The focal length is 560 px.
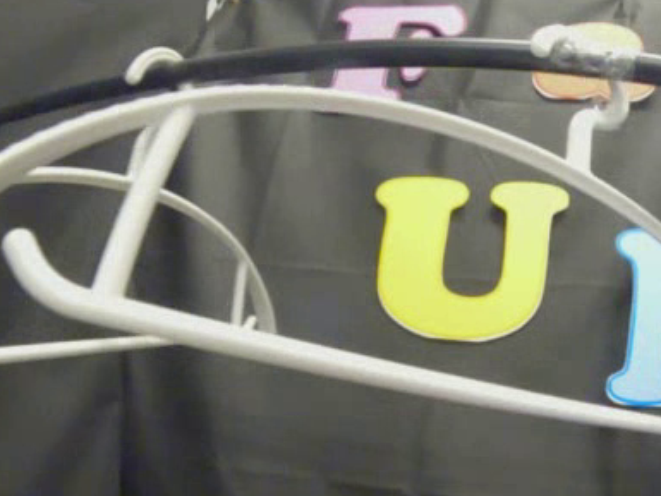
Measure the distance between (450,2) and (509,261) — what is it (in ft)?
2.299

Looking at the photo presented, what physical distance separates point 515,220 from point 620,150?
9.92 inches

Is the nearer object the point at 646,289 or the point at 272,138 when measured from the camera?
the point at 646,289

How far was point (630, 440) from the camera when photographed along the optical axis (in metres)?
0.677

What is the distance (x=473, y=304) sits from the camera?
909 mm

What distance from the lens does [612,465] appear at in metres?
0.675

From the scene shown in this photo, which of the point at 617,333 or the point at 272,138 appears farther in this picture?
the point at 272,138

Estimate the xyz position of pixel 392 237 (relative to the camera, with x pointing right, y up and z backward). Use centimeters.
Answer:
(11.0, 2.1, -98.9)

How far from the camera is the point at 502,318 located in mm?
886

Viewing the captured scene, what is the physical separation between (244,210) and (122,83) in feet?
2.491

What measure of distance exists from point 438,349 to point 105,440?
693 millimetres

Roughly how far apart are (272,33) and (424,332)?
87.4 cm

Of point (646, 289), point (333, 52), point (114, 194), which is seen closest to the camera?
point (333, 52)

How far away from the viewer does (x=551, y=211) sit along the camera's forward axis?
90.5cm

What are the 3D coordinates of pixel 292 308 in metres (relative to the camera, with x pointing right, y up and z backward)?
(-0.070, -0.121, -1.001)

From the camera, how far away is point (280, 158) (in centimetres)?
110.2

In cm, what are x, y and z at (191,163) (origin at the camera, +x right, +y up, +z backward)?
(-29.6, 20.4, -111.6)

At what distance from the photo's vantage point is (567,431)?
0.714m

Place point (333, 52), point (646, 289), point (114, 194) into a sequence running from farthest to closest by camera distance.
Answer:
point (114, 194) > point (646, 289) > point (333, 52)

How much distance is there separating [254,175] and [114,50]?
509 millimetres

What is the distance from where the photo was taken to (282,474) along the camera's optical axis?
865 mm

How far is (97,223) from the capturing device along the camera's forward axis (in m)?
1.047

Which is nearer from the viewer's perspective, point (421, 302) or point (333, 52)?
point (333, 52)
